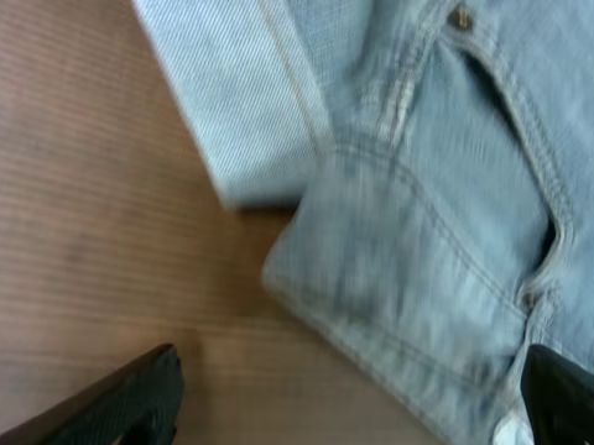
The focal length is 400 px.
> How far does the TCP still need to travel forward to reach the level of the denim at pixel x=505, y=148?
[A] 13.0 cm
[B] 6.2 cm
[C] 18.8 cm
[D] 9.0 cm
[D]
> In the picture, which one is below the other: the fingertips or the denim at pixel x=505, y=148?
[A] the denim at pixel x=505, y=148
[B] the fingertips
[B]
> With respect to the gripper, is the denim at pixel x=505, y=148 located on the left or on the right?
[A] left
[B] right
[B]
